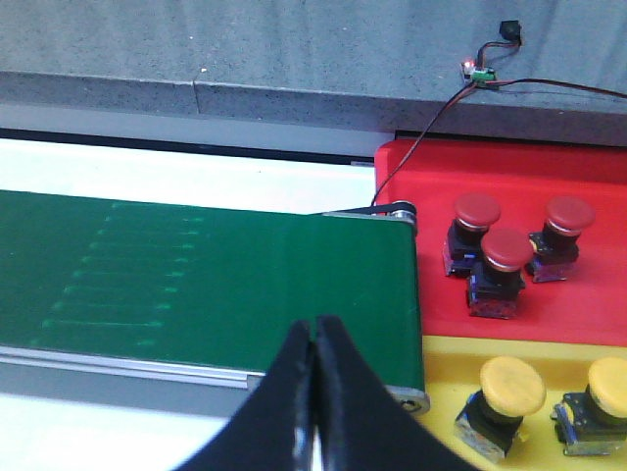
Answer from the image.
**How much extra distance from the camera does the surface at 500,37 have compared with the surface at 246,395? Round it.**
about 23 cm

**Please tell me whether the surface at 139,99 or the surface at 156,436 is farther from the camera.**
the surface at 139,99

**How far off is the surface at 112,441 from whoever took this picture? Round it.**
about 34 cm

